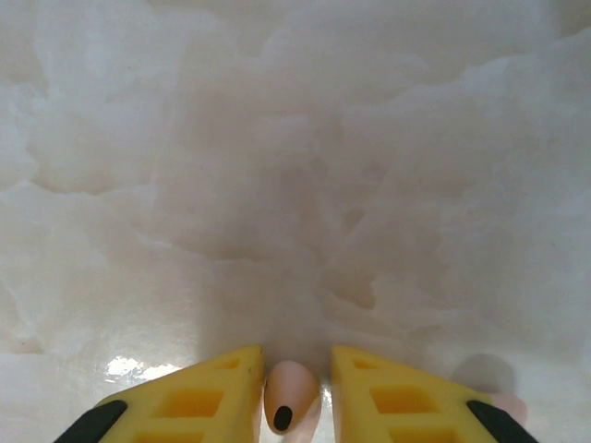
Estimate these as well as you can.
(1) what depth is the pale pink earbud at (x=290, y=392) at
Measure in cm. Answer in a sentence.
Solution: The range from the camera to the pale pink earbud at (x=290, y=392) is 8.3 cm.
(2) From the camera, how far is the surface at (x=423, y=90), in cm? Answer in a sentence.
Solution: The surface at (x=423, y=90) is at a depth of 8.1 cm.
(3) From the camera, how far is the surface at (x=482, y=155), in cm? Answer in a sentence.
Solution: Relative to the camera, the surface at (x=482, y=155) sits at a depth of 8.3 cm.
(4) Estimate how far from the lens the surface at (x=98, y=185) is. Measure in cm. Answer in a sentence.
Solution: From where the picture was taken, the surface at (x=98, y=185) is about 8.6 cm away.
(5) Measure how far the pale pink earbud at (x=290, y=392) and the surface at (x=482, y=155) are from each other. Measure in cm. Answer in a sentence.
Solution: The direct distance between the pale pink earbud at (x=290, y=392) and the surface at (x=482, y=155) works out to 7.0 cm.
(6) Estimate the distance between the camera and the surface at (x=213, y=67). Measure in cm. Answer in a sentence.
Solution: The z-distance from the camera to the surface at (x=213, y=67) is 8.1 cm.
(7) Range to the surface at (x=160, y=49), in cm? Answer in a sentence.
Solution: In camera coordinates, the surface at (x=160, y=49) has a depth of 8.0 cm.
(8) Could you estimate how far the surface at (x=166, y=33) is from the camera, in cm? Answer in a sentence.
Solution: The camera is separated from the surface at (x=166, y=33) by 8.0 cm.
